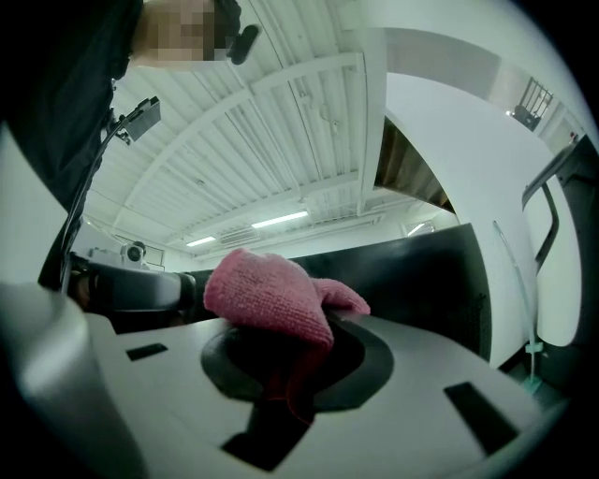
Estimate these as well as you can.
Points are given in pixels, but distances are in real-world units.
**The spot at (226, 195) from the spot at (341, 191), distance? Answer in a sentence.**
They're about 7.2 ft apart.

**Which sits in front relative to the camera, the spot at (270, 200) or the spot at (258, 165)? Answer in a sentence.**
The spot at (258, 165) is in front.

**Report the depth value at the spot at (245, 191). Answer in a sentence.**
The spot at (245, 191) sits about 7.9 ft away.

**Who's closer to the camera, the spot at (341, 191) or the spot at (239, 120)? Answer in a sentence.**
The closer one is the spot at (239, 120).

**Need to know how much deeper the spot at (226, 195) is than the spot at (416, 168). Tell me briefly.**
About 2.6 ft further away.

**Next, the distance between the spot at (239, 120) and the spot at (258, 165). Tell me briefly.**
Roughly 2.4 ft in a straight line.

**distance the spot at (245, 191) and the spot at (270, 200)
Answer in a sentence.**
The distance is about 1.6 ft.

